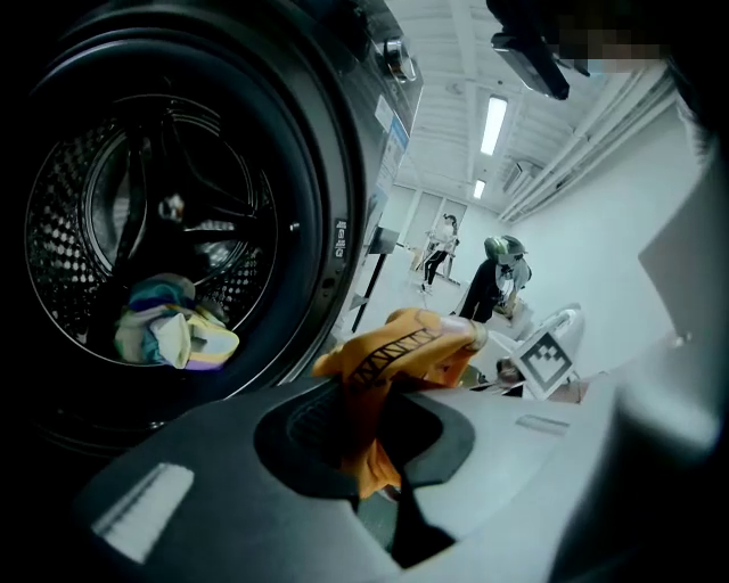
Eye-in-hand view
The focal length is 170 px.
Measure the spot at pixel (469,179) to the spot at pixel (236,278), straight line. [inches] It's about 184 inches.
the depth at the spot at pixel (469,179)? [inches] Around 124 inches.
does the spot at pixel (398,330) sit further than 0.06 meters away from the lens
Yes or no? Yes
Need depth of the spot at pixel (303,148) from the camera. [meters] Maybe 0.12 meters.
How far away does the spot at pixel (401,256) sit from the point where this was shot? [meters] I'd say 3.09 meters.
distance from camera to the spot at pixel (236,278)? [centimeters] Looks like 45 centimeters.
